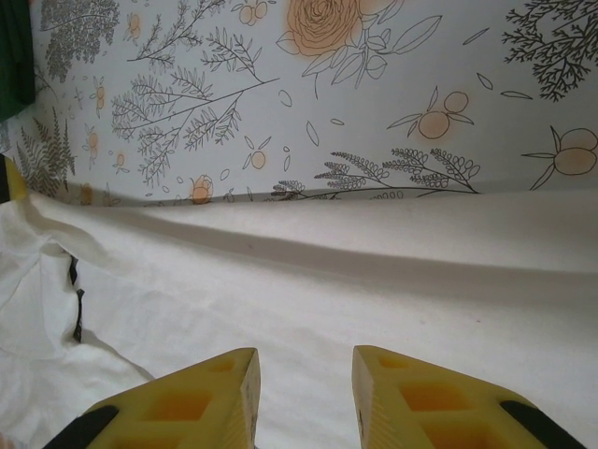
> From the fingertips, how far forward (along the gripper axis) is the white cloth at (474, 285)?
0.043m forward.
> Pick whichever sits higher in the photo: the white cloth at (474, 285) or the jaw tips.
The white cloth at (474, 285) is higher in the photo.
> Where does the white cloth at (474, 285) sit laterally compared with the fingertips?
Probably 0.063m to the right.
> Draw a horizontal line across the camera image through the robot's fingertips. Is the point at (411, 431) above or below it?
The point at (411, 431) appears below the robot's fingertips in the camera image.
